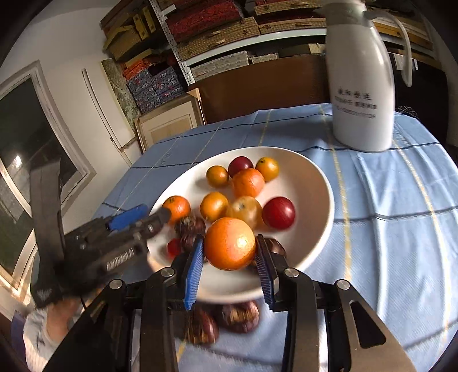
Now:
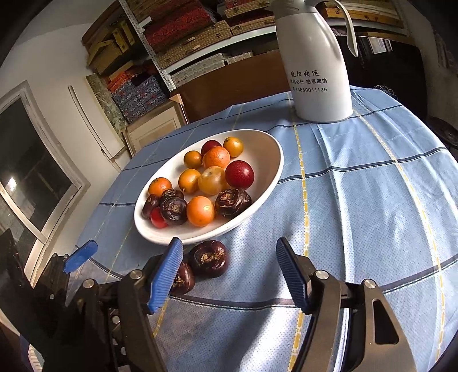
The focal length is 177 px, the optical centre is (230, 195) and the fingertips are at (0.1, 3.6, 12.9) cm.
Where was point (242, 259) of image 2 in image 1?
[276, 319]
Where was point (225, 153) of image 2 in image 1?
[259, 178]
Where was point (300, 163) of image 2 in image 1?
[343, 202]
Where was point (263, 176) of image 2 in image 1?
[304, 214]
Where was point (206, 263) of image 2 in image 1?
[236, 322]
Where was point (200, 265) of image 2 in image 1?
[228, 324]
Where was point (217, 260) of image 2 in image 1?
[249, 320]
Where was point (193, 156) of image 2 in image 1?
[219, 173]
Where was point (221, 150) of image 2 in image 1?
[256, 174]
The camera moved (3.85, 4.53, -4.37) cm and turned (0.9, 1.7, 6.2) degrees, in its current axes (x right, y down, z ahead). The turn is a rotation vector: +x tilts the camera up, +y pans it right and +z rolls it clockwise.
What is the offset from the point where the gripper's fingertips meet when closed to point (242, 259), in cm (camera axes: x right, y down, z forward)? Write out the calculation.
Match in image 1: (276, 319)
Lens distortion: too large to triangulate
Estimated depth ≈ 18.0 cm
Right of the camera ≈ 1.3 cm
Down from the camera ≈ 7.0 cm
From the fingertips = (right, down, depth) − fingertips = (1.3, 7.0, 18.0) − (0.1, 3.6, 12.9) = (1.2, 3.4, 5.1) cm
Is that point where the fingertips would close? no
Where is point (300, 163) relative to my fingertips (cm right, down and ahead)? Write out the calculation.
Match in image 1: (343, 202)
Lens distortion: too large to triangulate
Estimated depth ≈ 24.7 cm
Right of the camera ≈ 10.6 cm
Down from the camera ≈ -4.8 cm
From the fingertips = (right, down, depth) − fingertips = (10.6, -4.8, 24.7) − (0.1, 3.6, 12.9) = (10.5, -8.4, 11.8) cm
Is that point where the fingertips would close? no
